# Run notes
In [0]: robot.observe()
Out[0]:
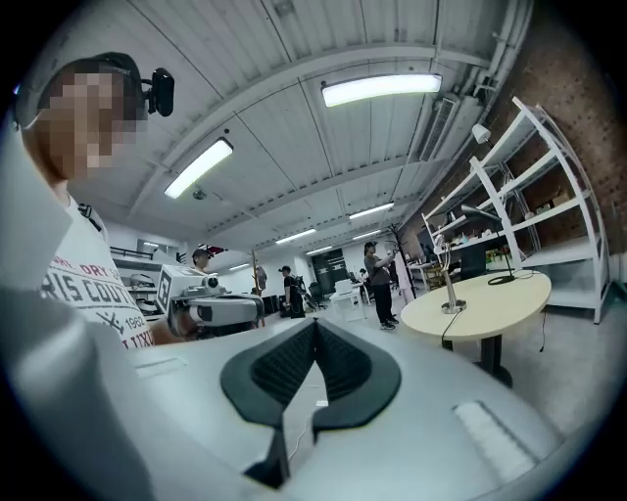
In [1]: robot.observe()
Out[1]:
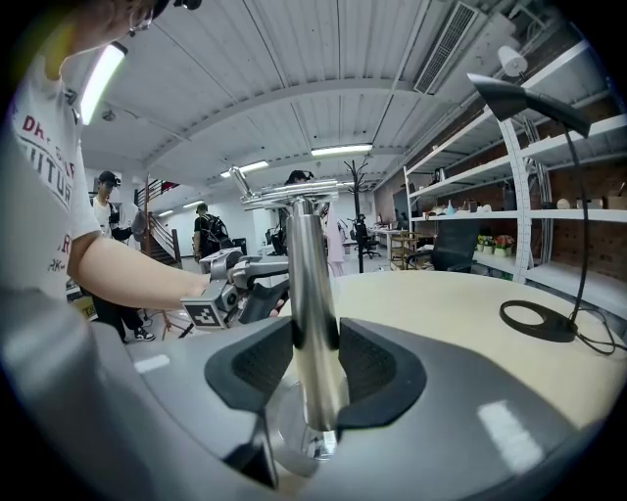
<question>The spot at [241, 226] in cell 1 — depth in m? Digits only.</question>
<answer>4.62</answer>
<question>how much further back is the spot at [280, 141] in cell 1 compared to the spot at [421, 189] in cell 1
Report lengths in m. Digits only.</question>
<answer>0.63</answer>
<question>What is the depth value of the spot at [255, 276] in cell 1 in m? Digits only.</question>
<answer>0.21</answer>
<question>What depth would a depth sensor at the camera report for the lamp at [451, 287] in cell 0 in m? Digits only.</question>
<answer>0.63</answer>
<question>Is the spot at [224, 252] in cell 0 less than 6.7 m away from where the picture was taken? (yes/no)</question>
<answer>yes</answer>
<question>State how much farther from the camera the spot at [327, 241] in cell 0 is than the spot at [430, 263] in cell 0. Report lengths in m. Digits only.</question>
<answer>1.50</answer>
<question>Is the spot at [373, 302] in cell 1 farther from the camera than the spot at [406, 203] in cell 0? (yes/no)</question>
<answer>no</answer>
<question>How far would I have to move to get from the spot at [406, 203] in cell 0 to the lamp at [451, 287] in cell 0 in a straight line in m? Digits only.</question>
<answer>4.10</answer>
